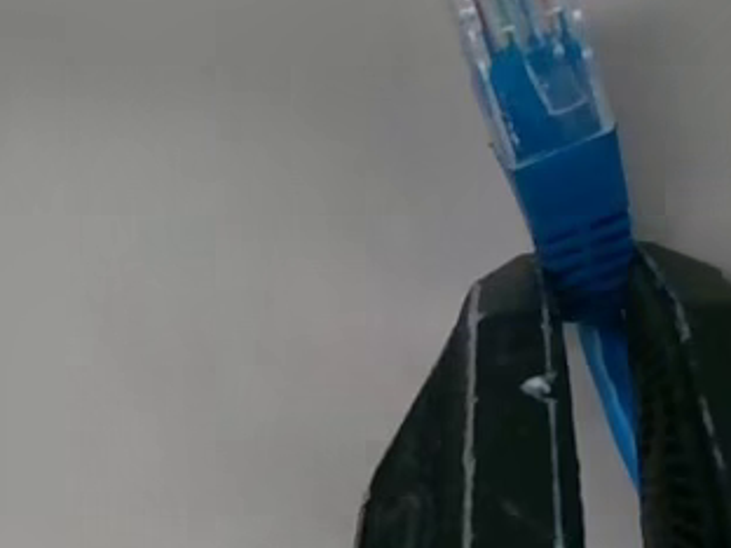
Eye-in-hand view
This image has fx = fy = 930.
**Question:** Depth to the surface at (654, 331), please. Round it. Tell me briefly.
**Answer:** 8 cm from the camera.

**Question:** Is distance camera to the surface at (600, 359) smaller than 14 cm? Reply YES or NO.
**Answer:** YES.

**Question:** Distance from camera: which is greater, the surface at (233, 244) or the surface at (373, 507)? Tell me briefly.
**Answer:** The surface at (233, 244) sits farther back.

**Question:** What is the depth value of the surface at (682, 277)? Round it. Tell me briefly.
**Answer:** The depth is 8 cm.

**Question:** Give me the depth of the surface at (237, 310). Round it. Tell me briefly.
**Answer:** Somewhere near 11 cm.

